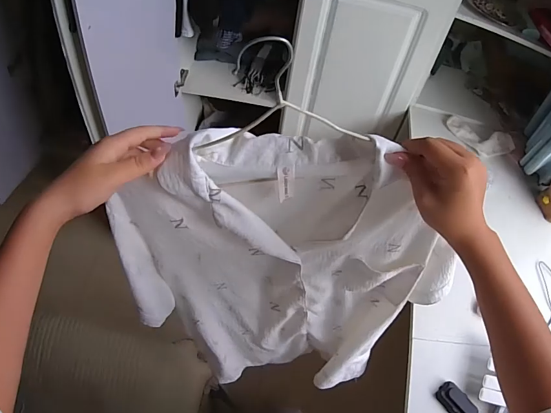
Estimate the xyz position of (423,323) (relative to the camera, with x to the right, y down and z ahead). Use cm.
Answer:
(33.0, 26.4, 82.2)

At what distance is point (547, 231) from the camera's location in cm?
103.3

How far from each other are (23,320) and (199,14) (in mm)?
1074

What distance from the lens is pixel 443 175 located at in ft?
1.096

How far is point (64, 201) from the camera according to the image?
1.038 feet

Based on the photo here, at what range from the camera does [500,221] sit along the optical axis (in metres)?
1.070

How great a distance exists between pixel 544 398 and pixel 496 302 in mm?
116

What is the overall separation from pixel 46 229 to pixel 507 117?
1.447 m

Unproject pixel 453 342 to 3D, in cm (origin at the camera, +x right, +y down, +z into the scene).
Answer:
(39.8, 31.0, 79.4)

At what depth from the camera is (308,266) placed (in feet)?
1.700

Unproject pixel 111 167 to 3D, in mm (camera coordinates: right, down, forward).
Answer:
(-146, -34, 329)

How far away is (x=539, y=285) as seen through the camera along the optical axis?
3.052 feet

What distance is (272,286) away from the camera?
23.43 inches

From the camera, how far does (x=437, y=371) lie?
2.493 ft

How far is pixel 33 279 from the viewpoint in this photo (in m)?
0.310
